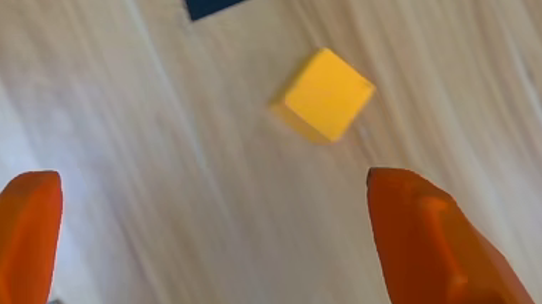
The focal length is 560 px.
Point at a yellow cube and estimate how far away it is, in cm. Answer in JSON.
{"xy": [325, 96], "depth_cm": 31.1}
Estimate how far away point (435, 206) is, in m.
0.120
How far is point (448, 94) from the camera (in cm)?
35.8
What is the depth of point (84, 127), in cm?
33.7
